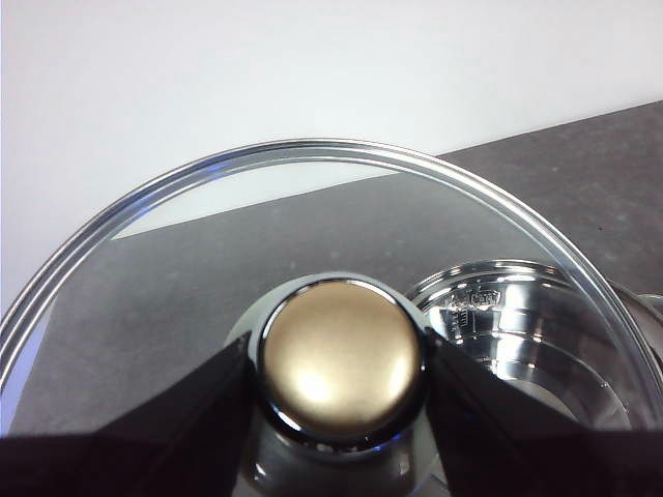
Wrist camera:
The lid @ (156, 196) and the point at (502, 300) are 35.5 centimetres apart.
From the lens, the lid @ (156, 196) is about 16.7 centimetres away.
Between the point at (502, 300) and the point at (346, 70), the greater distance from the camera belongs to the point at (346, 70).
The distance of the point at (346, 70) from the point at (495, 255) is about 36.5 centimetres.
The z-distance from the camera to the point at (431, 368) is 11.1 centimetres.
The camera is separated from the point at (141, 80) by 68.7 centimetres.
